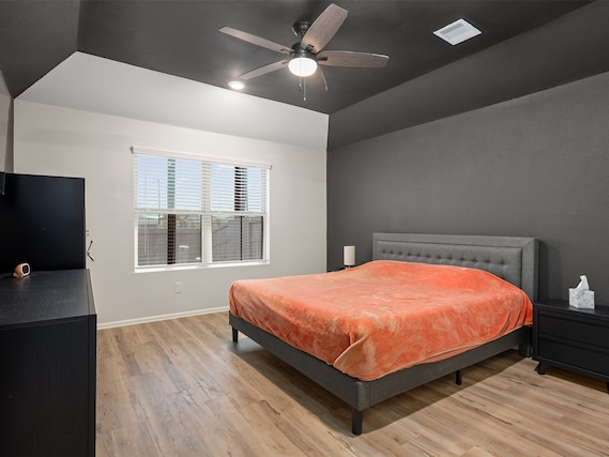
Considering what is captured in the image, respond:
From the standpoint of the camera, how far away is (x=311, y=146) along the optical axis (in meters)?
5.66

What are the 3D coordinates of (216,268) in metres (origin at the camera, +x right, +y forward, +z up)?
(-1.24, 4.93, -0.56)

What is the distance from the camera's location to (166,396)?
2.53 metres

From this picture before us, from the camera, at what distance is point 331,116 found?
5.06m

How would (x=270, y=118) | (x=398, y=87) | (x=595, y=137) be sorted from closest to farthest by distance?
(x=595, y=137) < (x=398, y=87) < (x=270, y=118)

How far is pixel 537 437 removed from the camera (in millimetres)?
1965

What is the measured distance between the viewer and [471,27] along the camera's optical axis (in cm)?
264

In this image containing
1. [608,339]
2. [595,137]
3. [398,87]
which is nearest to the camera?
[608,339]

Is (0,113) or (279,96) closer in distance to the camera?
(0,113)

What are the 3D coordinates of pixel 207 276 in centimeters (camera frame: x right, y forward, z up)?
(-135, 484, -67)

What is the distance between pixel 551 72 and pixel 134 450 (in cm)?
416

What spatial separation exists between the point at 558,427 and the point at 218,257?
417cm

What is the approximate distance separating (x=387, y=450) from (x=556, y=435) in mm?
1034

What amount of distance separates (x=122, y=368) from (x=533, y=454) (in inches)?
119

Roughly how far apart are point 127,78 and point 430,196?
3.66 m

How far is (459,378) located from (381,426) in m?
0.92

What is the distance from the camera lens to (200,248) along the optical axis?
16.1 ft

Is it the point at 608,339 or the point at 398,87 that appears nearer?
the point at 608,339

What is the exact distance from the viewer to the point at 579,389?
254cm

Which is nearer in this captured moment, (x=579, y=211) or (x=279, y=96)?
(x=579, y=211)

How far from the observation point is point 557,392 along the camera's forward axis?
250 centimetres

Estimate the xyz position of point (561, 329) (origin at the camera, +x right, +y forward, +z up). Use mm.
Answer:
(2063, 2684, -807)

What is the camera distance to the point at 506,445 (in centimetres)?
189
